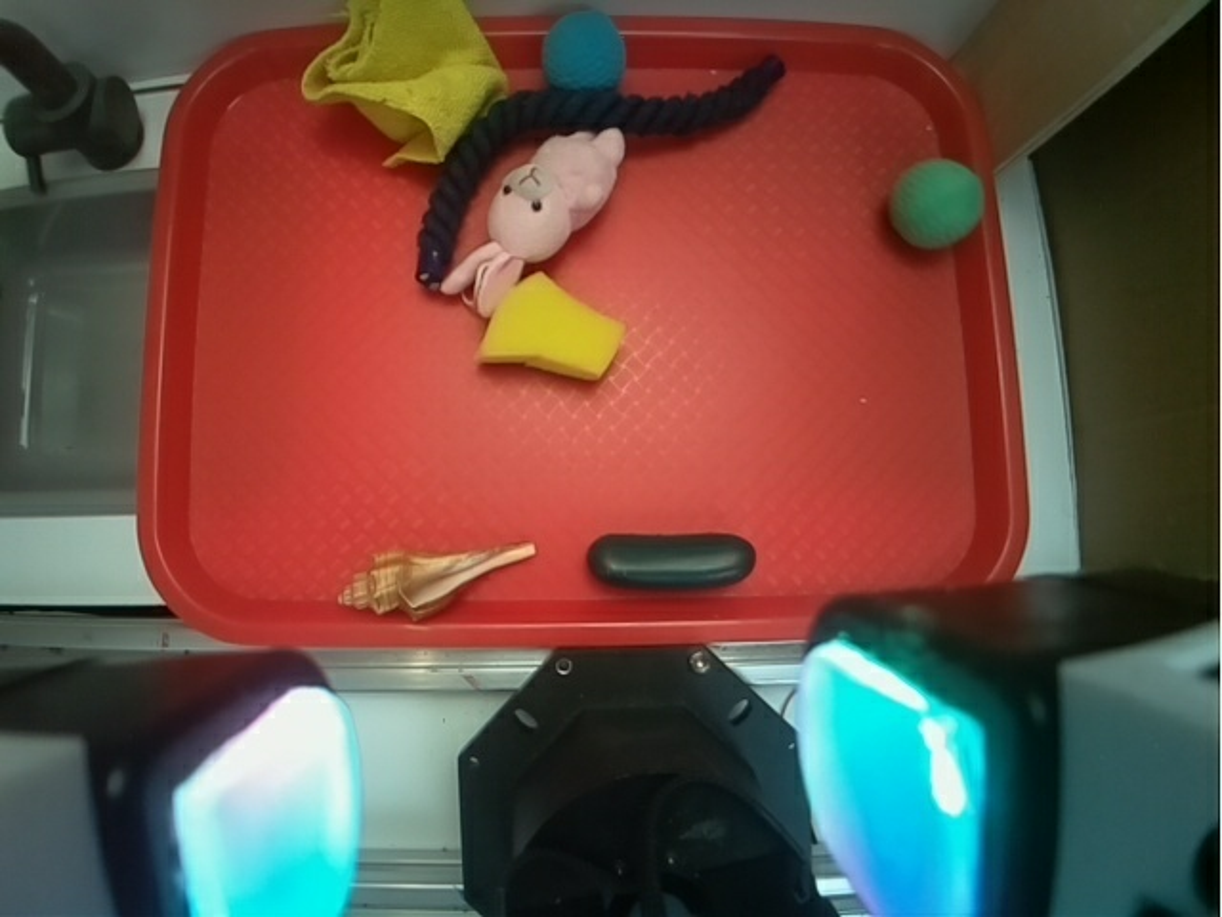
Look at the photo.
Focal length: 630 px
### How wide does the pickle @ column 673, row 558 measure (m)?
approximately 0.023 meters

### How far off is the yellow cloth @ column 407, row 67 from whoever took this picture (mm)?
approximately 275 millimeters

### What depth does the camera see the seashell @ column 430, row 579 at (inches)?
approximately 10.6 inches

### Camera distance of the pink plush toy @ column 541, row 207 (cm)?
approximately 27.1 centimeters

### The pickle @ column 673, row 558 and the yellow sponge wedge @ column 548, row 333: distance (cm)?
approximately 11.1 centimeters

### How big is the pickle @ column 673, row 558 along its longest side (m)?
approximately 0.071 meters

